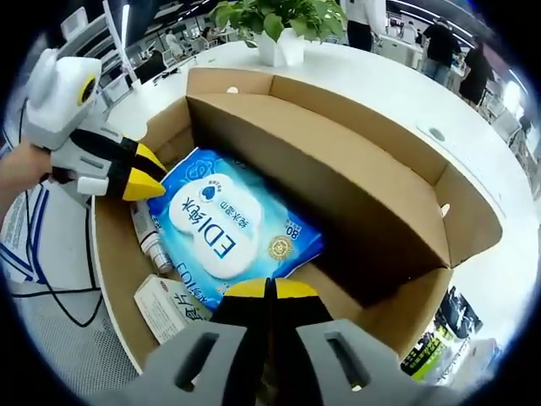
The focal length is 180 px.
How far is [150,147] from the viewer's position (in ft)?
0.596

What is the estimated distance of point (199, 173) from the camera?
6.95 inches

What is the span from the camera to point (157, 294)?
0.087 meters

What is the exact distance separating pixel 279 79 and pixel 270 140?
0.210 meters

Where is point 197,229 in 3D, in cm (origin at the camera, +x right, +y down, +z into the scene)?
(-6.5, 2.6, 14.7)

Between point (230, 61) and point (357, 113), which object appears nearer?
point (357, 113)

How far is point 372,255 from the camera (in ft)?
0.318

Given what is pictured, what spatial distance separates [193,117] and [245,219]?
0.151m

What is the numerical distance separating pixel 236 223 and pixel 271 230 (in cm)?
3.1

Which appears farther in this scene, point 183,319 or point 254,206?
point 254,206

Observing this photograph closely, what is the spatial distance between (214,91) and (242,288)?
0.240 m

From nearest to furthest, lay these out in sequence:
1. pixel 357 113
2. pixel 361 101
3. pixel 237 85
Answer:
pixel 357 113 < pixel 237 85 < pixel 361 101

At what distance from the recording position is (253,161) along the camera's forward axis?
5.97 inches

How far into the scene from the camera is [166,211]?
0.164 m

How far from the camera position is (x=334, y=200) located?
0.331 ft

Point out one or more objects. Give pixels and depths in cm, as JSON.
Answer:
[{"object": "small bottle", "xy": [150, 237], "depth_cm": 15.0}, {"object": "lid", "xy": [336, 142], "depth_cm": 12.9}, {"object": "flat carton", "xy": [169, 309], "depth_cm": 8.2}]

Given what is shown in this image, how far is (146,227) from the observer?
156 millimetres

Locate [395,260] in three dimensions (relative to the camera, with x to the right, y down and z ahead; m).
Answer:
(0.073, 0.035, 0.082)
